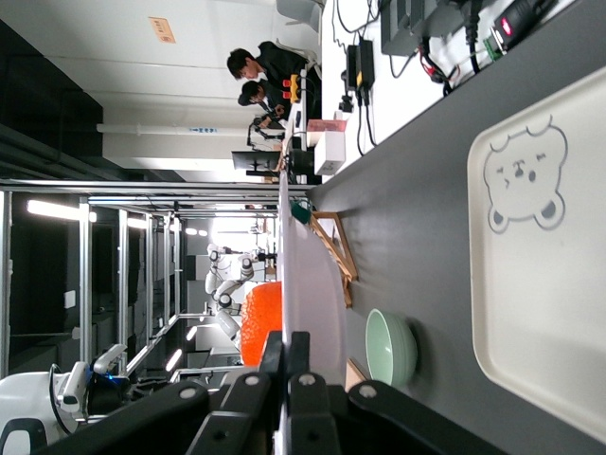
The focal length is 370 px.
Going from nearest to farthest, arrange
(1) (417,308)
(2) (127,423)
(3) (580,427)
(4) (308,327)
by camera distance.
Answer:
(2) (127,423), (4) (308,327), (3) (580,427), (1) (417,308)

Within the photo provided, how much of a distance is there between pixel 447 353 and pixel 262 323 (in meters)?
0.380

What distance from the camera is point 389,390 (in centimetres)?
11.3

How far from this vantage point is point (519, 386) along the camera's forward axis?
0.355 metres

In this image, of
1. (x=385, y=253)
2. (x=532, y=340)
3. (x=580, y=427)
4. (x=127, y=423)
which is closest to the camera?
(x=127, y=423)

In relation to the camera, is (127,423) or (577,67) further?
(577,67)

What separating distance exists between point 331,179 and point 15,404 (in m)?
0.995

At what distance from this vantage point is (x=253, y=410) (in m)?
0.104

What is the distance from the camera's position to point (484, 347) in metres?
0.410

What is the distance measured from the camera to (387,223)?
0.732 metres

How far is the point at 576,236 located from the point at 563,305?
6.1 centimetres

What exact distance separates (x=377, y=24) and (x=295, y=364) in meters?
0.872

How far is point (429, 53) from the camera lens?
0.550m

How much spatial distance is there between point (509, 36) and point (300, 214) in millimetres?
300

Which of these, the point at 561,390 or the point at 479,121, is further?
the point at 479,121

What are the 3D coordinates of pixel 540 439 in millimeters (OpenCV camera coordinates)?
(214, 192, 332)

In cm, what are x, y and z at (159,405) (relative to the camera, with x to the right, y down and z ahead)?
(-4.3, 5.2, 10.7)

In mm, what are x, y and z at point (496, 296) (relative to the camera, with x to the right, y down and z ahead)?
(207, 73, 395)

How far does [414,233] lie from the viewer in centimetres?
60.9

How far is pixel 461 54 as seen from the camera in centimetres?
47.4

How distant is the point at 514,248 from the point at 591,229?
0.089m

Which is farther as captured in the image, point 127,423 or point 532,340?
point 532,340

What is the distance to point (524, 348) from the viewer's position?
1.156 feet
